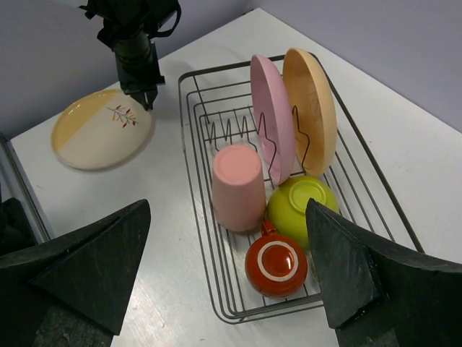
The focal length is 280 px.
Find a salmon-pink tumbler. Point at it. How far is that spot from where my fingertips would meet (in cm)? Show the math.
Where the fingertips would meet: pixel (226, 207), depth ~ 14.9 cm
Salmon-pink tumbler: pixel (238, 184), depth ~ 33.5 cm
Ahead = object depth - fingertip depth = 33.5 - 14.9 = 18.6 cm
Right of the fingertips ~ 0.8 cm
Down from the fingertips ~ -0.4 cm
Distance = sqrt(ahead**2 + right**2 + down**2) = sqrt(18.6**2 + 0.8**2 + (-0.4)**2) = 18.6 cm
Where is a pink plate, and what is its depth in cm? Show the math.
Location: (267, 74)
Opposite edges: (265, 57), (282, 182)
Span in the image = sqrt((282 - 265)**2 + (182 - 57)**2) = 126 px
Physical span ~ 17.2 cm
Depth = focal length * physical span / span in the image = 280 * 17.2 / 126 = 38.2 cm
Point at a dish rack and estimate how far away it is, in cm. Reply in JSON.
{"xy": [215, 97], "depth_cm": 62.0}
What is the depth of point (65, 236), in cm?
9.5
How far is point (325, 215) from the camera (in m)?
0.118
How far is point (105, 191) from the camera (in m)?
0.517
